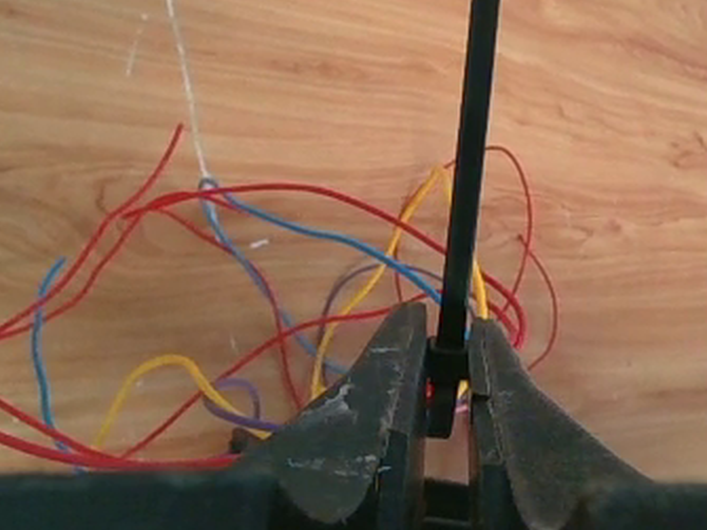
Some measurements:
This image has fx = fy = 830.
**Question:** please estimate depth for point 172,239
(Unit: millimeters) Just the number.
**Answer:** 355

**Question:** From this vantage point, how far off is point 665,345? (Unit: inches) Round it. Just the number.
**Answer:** 21

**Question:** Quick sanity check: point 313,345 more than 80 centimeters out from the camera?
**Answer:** no

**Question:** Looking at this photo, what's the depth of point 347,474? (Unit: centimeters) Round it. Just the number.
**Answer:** 8

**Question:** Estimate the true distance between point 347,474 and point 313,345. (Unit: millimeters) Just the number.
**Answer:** 306

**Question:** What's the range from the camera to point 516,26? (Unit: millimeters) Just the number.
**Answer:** 503

